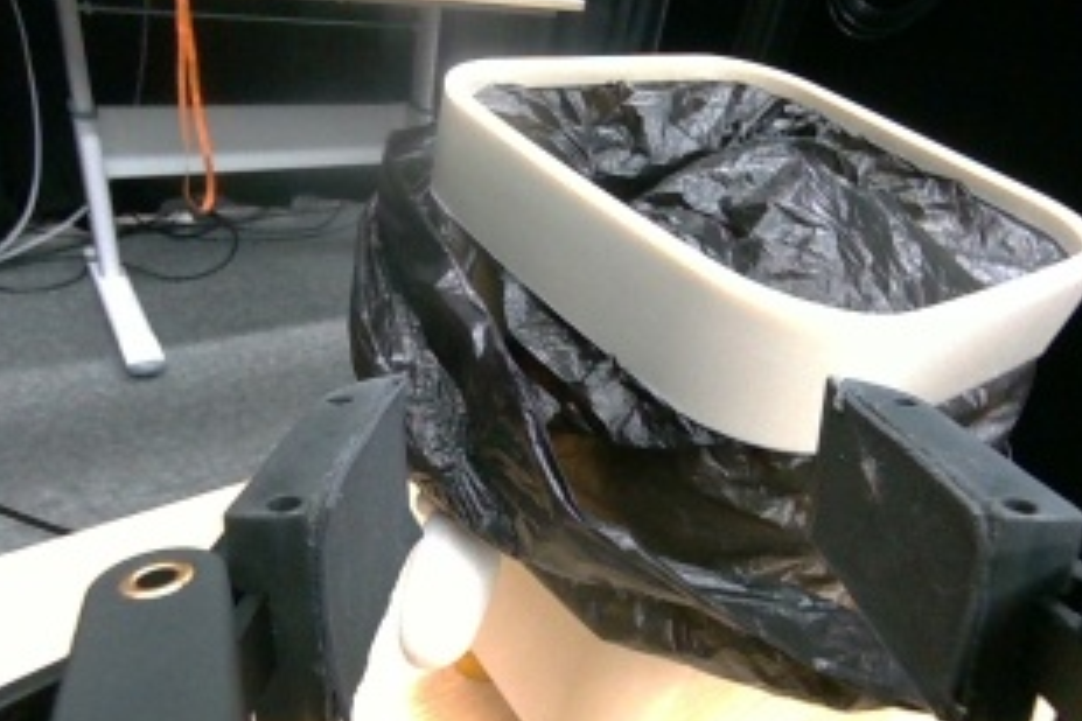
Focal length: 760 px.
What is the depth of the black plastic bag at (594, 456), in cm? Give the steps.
Actual size ≈ 19.2 cm
Opposite edges: (358, 253), (881, 703)
Size in pixels = √((881 - 358)² + (703 - 253)²) = 690 px
Distance from the camera = focal length × actual size / size in pixels = 760 × 19.2 / 690 = 21.1 cm
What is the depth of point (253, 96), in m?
1.74
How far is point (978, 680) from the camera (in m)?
0.07
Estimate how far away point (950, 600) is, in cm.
7.5
